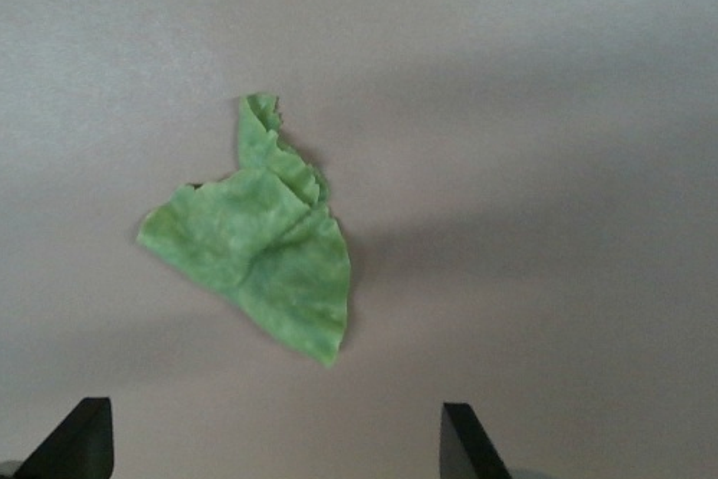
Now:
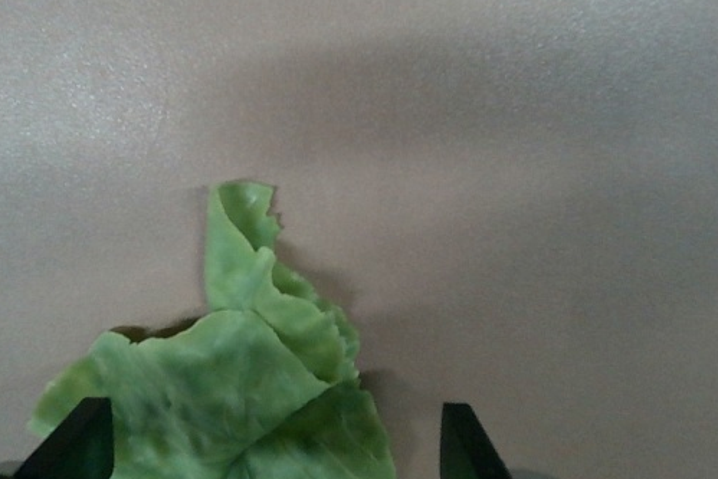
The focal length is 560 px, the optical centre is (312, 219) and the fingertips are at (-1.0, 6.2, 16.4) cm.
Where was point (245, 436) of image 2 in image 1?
[262, 241]
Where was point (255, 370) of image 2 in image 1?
[267, 200]
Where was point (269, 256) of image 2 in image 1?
[274, 135]
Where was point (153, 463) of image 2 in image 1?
[209, 261]
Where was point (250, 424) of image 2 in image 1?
[264, 234]
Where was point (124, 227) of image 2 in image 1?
[190, 123]
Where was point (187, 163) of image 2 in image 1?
[227, 83]
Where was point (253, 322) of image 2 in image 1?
[266, 173]
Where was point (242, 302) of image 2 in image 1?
[259, 163]
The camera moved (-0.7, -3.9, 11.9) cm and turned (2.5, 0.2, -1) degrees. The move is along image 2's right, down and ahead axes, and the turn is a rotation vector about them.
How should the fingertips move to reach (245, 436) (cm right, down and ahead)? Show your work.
Same point in image 1: (262, 241)
Lens distortion: small
Without the rotation = (262, 241) rotated by (-2.5, -0.2, 1) degrees = (259, 265)
Shift in y = 265 - 436 = -171 px
Pixels from centre = 265 - 219 = 46 px
Depth = (focal length * move down - pixels from centre * move ahead) / shift = (560 * (-3.9) - 46 * 11.9) / (-171) = (-2184 - 547.4) / (-171) = -2731.4 / (-171) = 16.0 cm
Right of the camera = (x - centre x) * depth / focal length = (245 - 312) * 16.0 / 560 = -1.9 cm
Down from the camera = (y - centre y) * depth / focal length = (436 - 219) * 16.0 / 560 = 6.2 cm
From the fingertips = (right, down, depth) - fingertips = (-1.9, 6.2, 16.0) - (-1.0, 6.2, 16.4) = (-0.9, 0.0, -0.4) cm
Would closing now pinch that exact spot? yes
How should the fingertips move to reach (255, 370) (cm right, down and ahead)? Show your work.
Same point in image 1: (267, 200)
Lens distortion: small
Without the rotation = (267, 200) rotated by (-2.5, -0.2, 1) degrees = (265, 224)
Shift in y = 224 - 370 = -146 px
Pixels from centre = 224 - 219 = 5 px
Depth = (focal length * move down - pixels from centre * move ahead) / shift = (560 * (-3.9) - 5 * 11.9) / (-146) = (-2184 - 59.5) / (-146) = -2243.5 / (-146) = 15.4 cm
Right of the camera = (x - centre x) * depth / focal length = (255 - 312) * 15.4 / 560 = -1.6 cm
Down from the camera = (y - centre y) * depth / focal length = (370 - 219) * 15.4 / 560 = 4.2 cm
From the fingertips = (right, down, depth) - fingertips = (-1.6, 4.2, 15.4) - (-1.0, 6.2, 16.4) = (-0.6, -2.0, -1.0) cm
Would closing now pinch that exact spot? no
